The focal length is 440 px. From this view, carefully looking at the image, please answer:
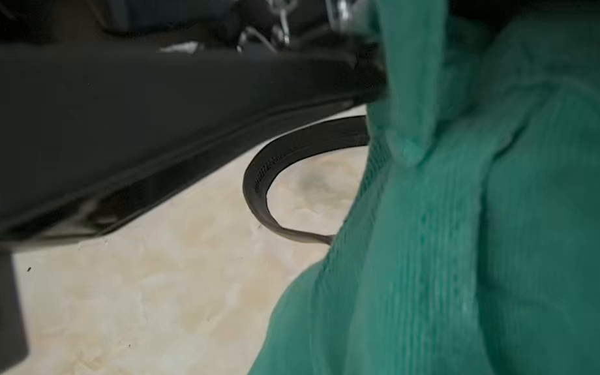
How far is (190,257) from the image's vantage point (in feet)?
1.59

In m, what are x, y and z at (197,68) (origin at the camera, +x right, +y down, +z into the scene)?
(-0.015, -0.017, 0.073)

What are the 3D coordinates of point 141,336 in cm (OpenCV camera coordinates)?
(-13.8, 12.8, 45.0)

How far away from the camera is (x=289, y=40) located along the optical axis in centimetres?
8.4

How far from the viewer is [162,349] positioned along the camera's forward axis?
0.44 meters

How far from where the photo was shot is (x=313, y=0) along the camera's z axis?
7.8 cm

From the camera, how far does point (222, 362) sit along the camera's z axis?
41.0 centimetres

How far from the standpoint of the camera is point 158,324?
17.79 inches

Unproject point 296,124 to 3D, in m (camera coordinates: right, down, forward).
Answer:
(0.000, -0.012, 0.094)

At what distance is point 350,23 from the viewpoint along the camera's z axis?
77 millimetres

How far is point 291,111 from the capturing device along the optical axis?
0.273ft

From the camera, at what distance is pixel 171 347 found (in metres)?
0.43
